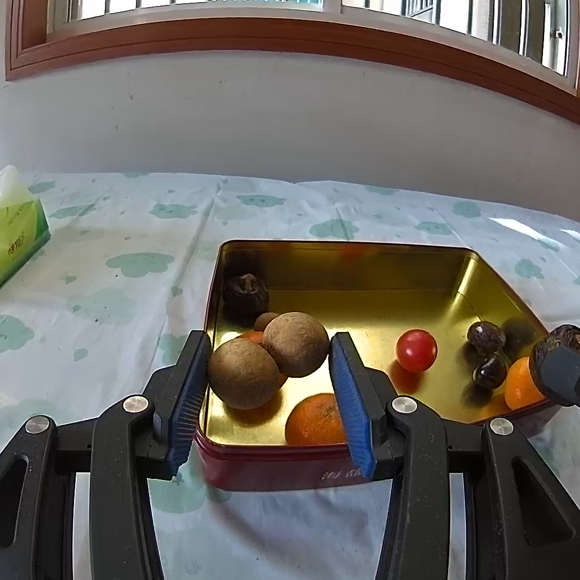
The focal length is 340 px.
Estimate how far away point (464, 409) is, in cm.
18.6
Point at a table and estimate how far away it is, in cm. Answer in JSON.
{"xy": [101, 297], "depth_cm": 26.8}
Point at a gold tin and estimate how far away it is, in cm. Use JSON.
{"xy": [378, 258], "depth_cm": 28.2}
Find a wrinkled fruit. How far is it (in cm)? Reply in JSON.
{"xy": [246, 293], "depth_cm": 25.4}
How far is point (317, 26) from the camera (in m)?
0.52
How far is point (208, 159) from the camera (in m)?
0.66
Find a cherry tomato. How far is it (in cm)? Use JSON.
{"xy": [415, 350], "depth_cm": 20.7}
